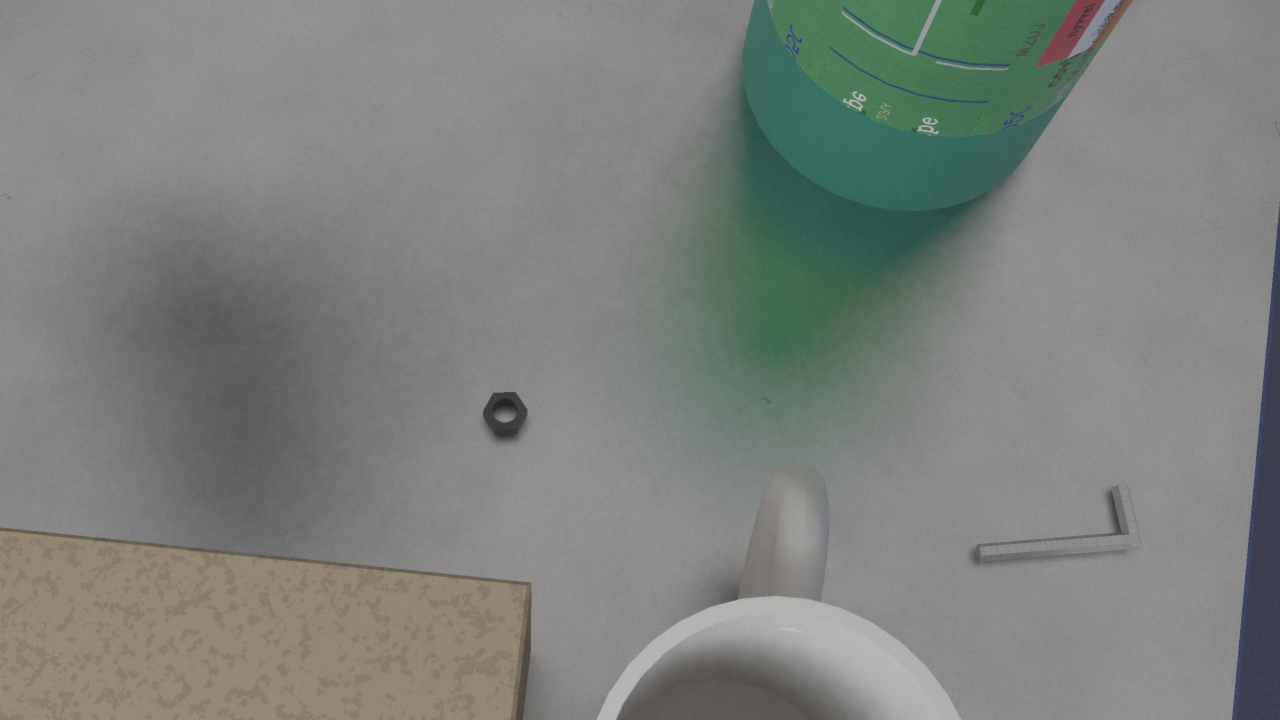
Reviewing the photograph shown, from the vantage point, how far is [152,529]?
0.330 m

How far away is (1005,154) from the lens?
35.9 centimetres

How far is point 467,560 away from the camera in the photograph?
333 millimetres

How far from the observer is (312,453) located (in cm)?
34.0

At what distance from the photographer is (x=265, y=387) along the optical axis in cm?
34.5

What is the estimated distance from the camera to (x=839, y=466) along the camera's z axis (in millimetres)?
349

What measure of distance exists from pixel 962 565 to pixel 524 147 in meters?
0.159

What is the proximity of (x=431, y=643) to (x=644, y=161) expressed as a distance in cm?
17.1

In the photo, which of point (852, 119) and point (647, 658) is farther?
point (852, 119)

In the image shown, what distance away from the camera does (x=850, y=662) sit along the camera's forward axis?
263 millimetres

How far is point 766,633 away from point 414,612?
6.7cm

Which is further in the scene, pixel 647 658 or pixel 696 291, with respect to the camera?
pixel 696 291

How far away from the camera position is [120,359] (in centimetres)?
34.5

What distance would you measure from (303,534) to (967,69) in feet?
0.625

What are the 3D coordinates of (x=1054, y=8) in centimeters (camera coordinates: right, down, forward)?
(8.8, -7.5, 29.2)

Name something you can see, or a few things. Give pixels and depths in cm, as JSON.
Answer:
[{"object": "mug", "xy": [779, 638], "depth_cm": 26.7}]

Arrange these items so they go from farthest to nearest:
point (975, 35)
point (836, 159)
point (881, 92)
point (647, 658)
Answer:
point (836, 159) > point (881, 92) > point (975, 35) > point (647, 658)

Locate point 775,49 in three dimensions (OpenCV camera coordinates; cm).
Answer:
(3.5, -8.0, 35.3)
